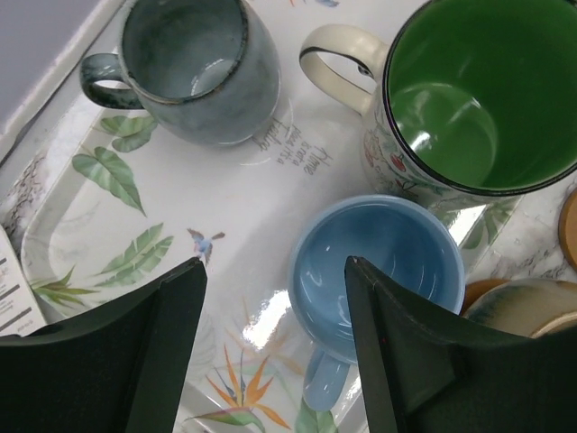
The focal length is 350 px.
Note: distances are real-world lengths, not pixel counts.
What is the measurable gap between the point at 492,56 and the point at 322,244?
0.159 metres

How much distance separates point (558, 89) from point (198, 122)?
0.647 ft

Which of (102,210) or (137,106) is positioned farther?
(102,210)

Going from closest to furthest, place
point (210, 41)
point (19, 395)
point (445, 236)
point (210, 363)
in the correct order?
point (19, 395), point (445, 236), point (210, 41), point (210, 363)

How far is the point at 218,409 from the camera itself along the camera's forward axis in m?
0.275

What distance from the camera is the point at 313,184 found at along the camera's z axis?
0.900 ft

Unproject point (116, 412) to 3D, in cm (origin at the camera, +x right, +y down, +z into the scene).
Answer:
(-3.7, 4.1, 7.4)

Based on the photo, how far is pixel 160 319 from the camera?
0.098 metres

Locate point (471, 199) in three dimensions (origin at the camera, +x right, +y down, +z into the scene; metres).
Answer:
(0.085, -0.010, 0.167)

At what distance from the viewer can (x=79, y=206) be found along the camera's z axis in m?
0.300

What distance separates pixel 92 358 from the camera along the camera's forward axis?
0.065 m

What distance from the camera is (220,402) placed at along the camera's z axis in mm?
277

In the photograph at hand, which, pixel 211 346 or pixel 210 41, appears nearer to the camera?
pixel 210 41

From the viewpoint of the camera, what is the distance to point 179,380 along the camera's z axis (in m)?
0.115

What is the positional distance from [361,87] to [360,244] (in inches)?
4.42

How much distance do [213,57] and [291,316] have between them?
206 mm

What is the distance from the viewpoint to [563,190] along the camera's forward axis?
0.261 m
